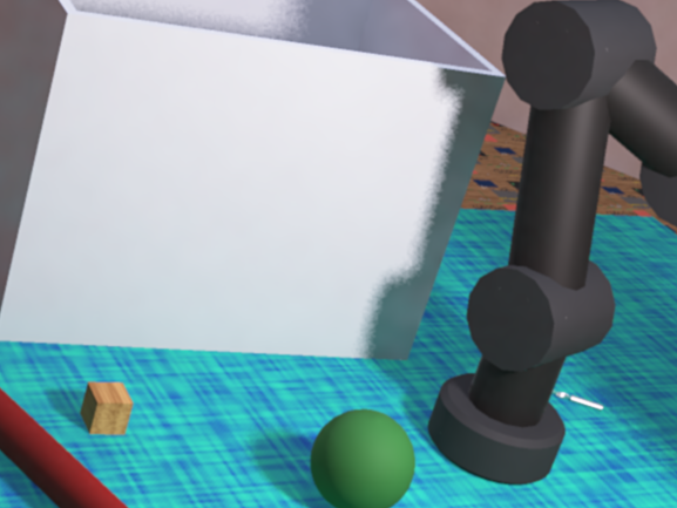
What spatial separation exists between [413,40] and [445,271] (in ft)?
0.750

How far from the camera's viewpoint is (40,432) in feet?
2.767

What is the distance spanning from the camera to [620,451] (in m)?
1.073

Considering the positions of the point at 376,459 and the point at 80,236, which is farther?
the point at 80,236

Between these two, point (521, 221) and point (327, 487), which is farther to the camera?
point (521, 221)

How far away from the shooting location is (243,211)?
0.989 meters

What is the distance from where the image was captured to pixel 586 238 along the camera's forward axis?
0.949 metres

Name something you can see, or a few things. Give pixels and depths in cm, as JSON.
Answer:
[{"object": "cube", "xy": [106, 408], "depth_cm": 89.8}, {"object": "ball", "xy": [363, 462], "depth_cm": 87.2}]

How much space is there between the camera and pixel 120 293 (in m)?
0.984

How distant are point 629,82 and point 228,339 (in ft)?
1.033

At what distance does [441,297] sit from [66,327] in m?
0.348

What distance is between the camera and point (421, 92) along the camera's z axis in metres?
0.996

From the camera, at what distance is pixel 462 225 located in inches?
53.78

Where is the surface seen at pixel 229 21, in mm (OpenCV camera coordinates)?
(-81, -172, 1135)

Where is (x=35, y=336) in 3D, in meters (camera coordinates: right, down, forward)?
(-0.192, 0.052, 0.975)

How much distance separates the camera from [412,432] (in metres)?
1.014

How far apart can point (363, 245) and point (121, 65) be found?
22.3 centimetres
